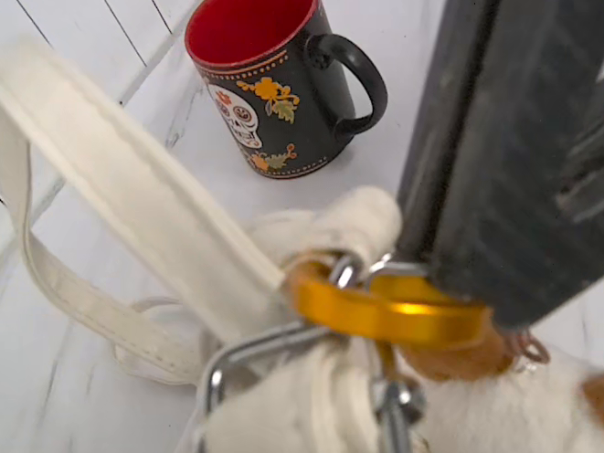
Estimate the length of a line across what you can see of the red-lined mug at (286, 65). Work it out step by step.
Physical size ≈ 9.5 cm
Opposite edges: (220, 113), (333, 32)
Size in pixels = √((333 - 220)² + (113 - 32)²) = 139 px
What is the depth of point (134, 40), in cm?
64.2
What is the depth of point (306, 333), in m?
0.075
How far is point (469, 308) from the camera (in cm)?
7.3
